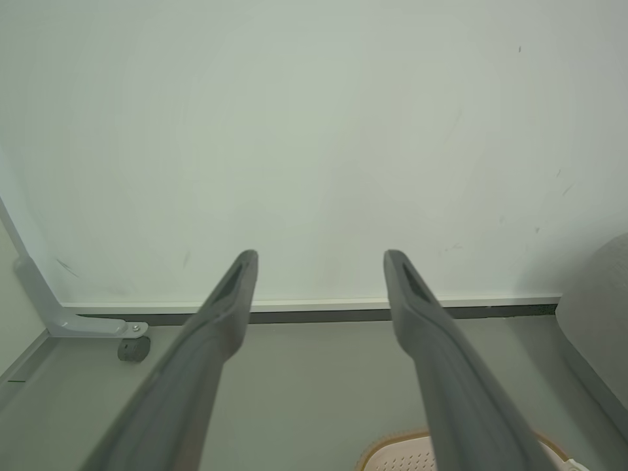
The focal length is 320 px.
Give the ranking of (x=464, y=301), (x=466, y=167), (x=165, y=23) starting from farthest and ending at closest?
(x=464, y=301), (x=466, y=167), (x=165, y=23)

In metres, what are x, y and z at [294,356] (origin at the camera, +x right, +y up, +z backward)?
(-0.041, -0.264, -0.677)

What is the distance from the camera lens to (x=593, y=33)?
0.48 metres

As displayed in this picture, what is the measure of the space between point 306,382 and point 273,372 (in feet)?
0.24

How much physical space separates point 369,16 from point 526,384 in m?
0.73

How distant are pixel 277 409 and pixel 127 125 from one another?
568mm

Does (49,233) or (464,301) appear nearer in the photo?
(49,233)

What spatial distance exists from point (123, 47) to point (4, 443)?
27.42 inches

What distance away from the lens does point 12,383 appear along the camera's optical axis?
1.972 ft

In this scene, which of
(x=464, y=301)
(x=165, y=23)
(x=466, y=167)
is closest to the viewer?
(x=165, y=23)

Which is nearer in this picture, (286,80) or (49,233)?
(286,80)

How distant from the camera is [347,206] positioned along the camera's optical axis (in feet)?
2.02

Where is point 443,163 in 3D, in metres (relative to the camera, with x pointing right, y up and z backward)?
(0.240, 0.132, -0.580)

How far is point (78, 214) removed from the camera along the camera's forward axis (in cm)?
60.8

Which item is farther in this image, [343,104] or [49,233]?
[49,233]

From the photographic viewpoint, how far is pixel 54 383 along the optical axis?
60.9 cm

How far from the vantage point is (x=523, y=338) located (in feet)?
2.32

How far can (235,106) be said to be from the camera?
528 mm

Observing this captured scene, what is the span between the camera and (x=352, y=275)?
69.6 cm

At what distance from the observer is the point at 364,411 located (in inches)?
22.42

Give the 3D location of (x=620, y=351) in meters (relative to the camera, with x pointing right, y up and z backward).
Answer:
(0.499, -0.188, -0.471)

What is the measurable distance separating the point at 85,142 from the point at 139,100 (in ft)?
0.42

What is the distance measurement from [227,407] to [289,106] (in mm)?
551
